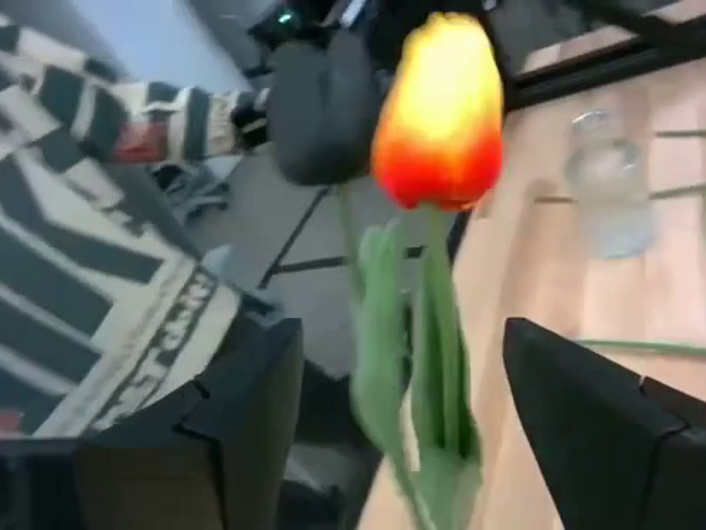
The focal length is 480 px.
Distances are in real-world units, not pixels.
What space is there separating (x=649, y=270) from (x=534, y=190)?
0.587ft

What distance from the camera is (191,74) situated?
12.035ft

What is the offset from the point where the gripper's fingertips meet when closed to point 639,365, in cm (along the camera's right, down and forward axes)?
(19.1, 5.5, 22.6)

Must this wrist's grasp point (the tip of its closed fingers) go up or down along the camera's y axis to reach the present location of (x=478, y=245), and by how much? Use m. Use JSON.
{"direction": "up", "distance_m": 0.040}

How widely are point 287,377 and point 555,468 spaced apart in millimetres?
51

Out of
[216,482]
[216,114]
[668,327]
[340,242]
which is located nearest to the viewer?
[216,482]

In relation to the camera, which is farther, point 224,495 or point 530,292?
point 530,292

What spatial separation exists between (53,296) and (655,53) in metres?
0.794

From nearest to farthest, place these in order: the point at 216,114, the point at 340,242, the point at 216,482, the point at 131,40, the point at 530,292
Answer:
the point at 216,482 → the point at 530,292 → the point at 216,114 → the point at 340,242 → the point at 131,40

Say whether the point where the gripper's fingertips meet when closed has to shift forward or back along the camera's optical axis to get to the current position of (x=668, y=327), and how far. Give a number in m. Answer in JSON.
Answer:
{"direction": "forward", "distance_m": 0.233}

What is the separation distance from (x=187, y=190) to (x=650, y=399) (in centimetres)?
391.0

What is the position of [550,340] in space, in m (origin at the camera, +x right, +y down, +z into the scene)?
(0.038, 0.015, 0.090)

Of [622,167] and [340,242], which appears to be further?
[340,242]

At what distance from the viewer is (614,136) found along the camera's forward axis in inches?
14.07

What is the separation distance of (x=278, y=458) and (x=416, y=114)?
85 millimetres

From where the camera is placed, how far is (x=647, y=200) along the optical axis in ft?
1.264

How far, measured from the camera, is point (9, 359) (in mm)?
560

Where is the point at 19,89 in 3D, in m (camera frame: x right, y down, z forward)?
(-0.434, -0.229, 0.630)

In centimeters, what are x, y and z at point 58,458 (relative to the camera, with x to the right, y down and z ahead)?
(-2.2, 1.4, 3.6)

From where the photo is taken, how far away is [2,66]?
618 mm

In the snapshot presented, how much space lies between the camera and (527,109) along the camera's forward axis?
26.50 inches

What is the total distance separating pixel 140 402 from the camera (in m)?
0.643

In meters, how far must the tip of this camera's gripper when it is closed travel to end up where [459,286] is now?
0.394

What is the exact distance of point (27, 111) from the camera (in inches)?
24.68

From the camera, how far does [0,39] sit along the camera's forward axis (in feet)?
2.028

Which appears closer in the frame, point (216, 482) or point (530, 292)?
point (216, 482)
